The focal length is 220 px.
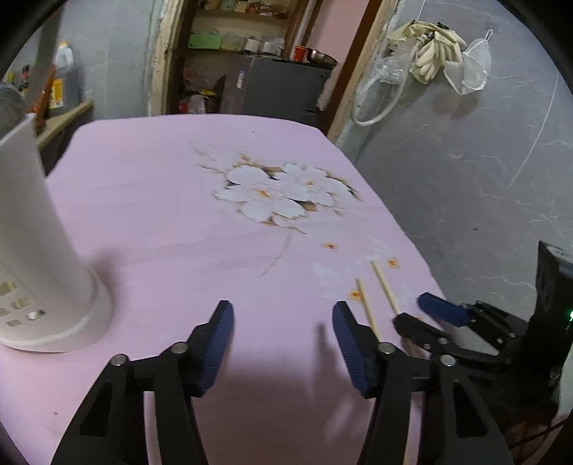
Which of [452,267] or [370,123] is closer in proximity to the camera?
[452,267]

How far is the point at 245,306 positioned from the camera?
144 mm

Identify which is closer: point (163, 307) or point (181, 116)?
point (163, 307)

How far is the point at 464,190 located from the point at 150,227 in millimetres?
733

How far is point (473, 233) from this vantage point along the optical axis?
46.1cm

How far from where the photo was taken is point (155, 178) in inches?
8.00

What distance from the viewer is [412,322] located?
0.145 metres

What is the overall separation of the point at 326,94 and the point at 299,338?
47.84 inches

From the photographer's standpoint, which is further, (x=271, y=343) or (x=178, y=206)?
(x=178, y=206)

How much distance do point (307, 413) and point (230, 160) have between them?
276 millimetres

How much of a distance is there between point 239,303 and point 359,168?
929 millimetres

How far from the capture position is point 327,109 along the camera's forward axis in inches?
32.69

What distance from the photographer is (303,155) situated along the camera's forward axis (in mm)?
319

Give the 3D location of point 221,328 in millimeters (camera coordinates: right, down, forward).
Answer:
(-29, 38, 97)

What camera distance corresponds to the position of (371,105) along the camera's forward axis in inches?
27.03

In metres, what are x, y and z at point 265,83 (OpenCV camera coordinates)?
(-0.083, -0.794, 0.839)

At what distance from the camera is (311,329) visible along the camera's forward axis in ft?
0.473

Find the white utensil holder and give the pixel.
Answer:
[36, 250]
